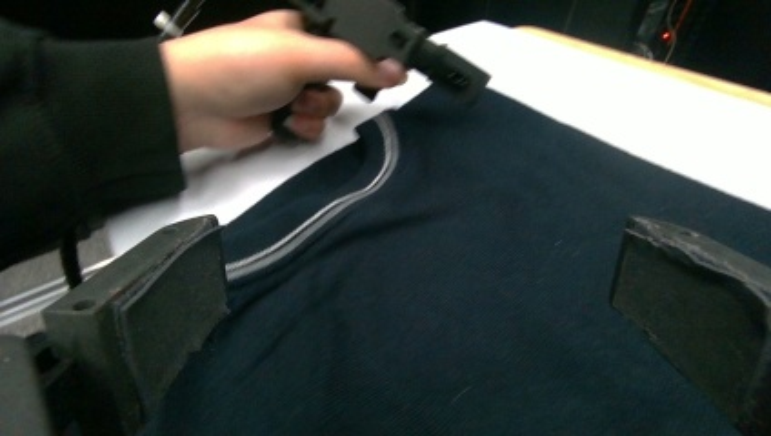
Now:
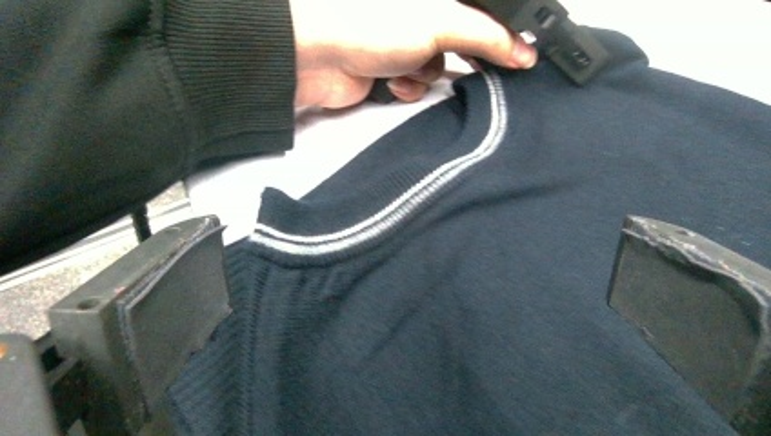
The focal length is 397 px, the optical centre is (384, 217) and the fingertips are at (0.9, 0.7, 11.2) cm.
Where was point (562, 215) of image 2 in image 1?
[437, 239]
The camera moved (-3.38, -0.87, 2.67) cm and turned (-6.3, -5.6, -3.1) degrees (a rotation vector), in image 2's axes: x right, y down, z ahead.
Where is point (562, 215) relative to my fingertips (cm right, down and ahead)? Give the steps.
Same point in image 1: (437, 239)
Lens distortion: small
Corrected for the turn = (437, 239) rotated by (6.3, 5.6, 3.1) degrees = (477, 199)
Disparity in x = 477 - 562 = -85 px
Pixels from centre = 477 - 384 = 93 px
Depth = (focal length · move right - pixels from centre · move ahead) / disparity = (397 · (-3.38) - 93 · 2.67) / (-85) = (-1341.86 - 248.31) / (-85) = -1590.17 / (-85) = 18.7 cm
Right of the camera = (x - centre x) · depth / focal length = (562 - 384) · 18.7 / 397 = 8.4 cm
Down from the camera = (y - centre y) · depth / focal length = (215 - 217) · 18.7 / 397 = -0.1 cm
Offset = (right, down, depth) - fingertips = (8.4, -0.1, 18.7) - (0.9, 0.7, 11.2) = (7.5, -0.8, 7.5) cm
Between the fingers? no
